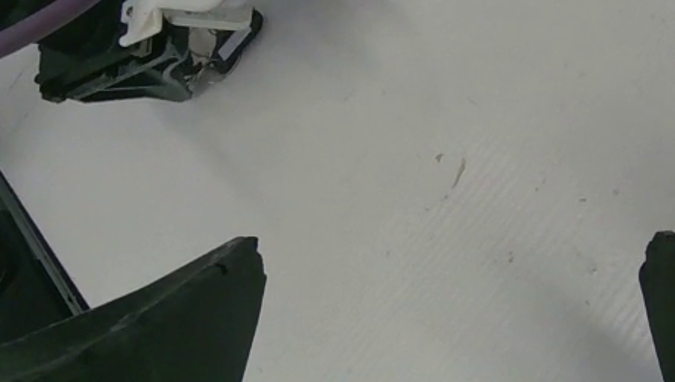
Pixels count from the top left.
Prompt: So how far is the spot at pixel [220, 379] from the spot at pixel [23, 261]?
[A] 47.4 centimetres
[B] 29.2 centimetres
Response: A

Prompt: distance from camera to the spot at pixel [235, 291]?
[A] 8.4 centimetres
[B] 13.7 centimetres
[C] 22.4 centimetres
Response: B

Prompt: Which is at a greater distance from the camera, the spot at pixel [279, 282] or the spot at pixel [228, 0]?
[A] the spot at pixel [228, 0]
[B] the spot at pixel [279, 282]
Response: B

Prompt: Determine whether the spot at pixel [446, 220] is positioned farther from the camera than the spot at pixel [589, 329].
[A] No
[B] Yes
Response: B

Prompt: Measure how far the spot at pixel [228, 0] and the spot at pixel [446, 220] are from each other.
[A] 10.2 centimetres
[B] 4.3 centimetres
[C] 6.6 centimetres
[D] 15.7 centimetres
Response: D

Prompt: Distance of the spot at pixel [235, 291] relative to the spot at pixel [589, 329]?
[A] 21.7 centimetres
[B] 154.5 centimetres
[C] 80.3 centimetres
[D] 41.7 centimetres
Response: A

Prompt: distance camera the spot at pixel [23, 261]
[A] 86.1 centimetres
[B] 55.2 centimetres
Response: B

